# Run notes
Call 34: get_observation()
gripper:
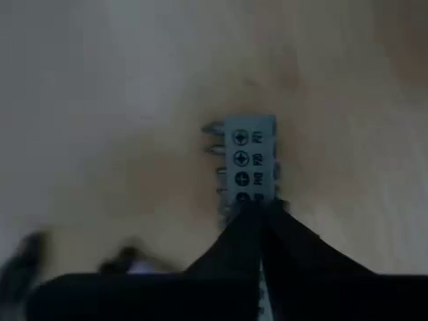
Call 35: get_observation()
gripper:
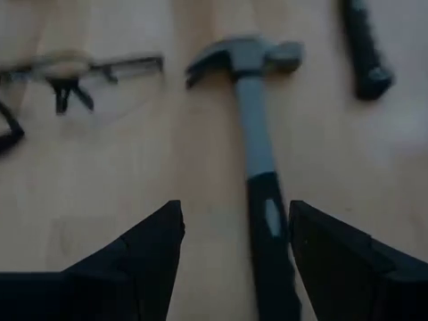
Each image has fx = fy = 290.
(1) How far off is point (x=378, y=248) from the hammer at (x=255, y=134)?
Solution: It comes to 15.9 cm.
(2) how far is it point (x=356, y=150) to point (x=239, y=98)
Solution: They're about 10.5 cm apart.
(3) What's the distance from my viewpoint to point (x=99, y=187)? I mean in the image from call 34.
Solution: It's 12.1 cm away.
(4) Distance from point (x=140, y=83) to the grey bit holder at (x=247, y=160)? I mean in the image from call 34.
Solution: I get 5.0 cm.
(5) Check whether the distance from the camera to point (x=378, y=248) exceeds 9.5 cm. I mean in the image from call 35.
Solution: No.
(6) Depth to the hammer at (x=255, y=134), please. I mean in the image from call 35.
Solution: Its depth is about 22.3 cm.
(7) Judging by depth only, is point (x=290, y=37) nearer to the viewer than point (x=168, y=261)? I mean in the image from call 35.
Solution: No.
